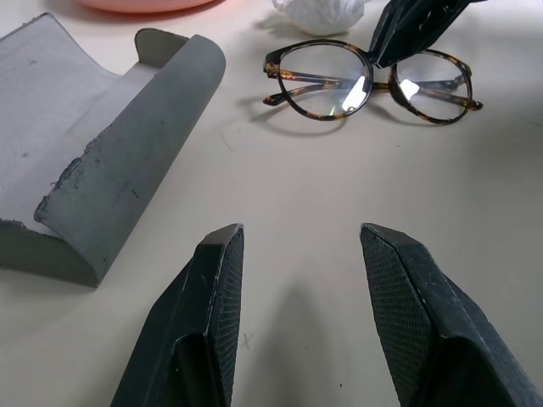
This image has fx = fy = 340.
I wonder if the point at (211, 279) is further away from the camera than the point at (268, 113). (Y/N) N
In the actual world, the point at (211, 279) is how far from the point at (268, 113) (millimeters)? Just the number. 142
Estimate the real-world distance between the point at (333, 86) and the point at (101, 366). Give it in millimeters. Just the number. 183
From the camera, how far is the point at (461, 103) (millimeters)? Just the number. 196
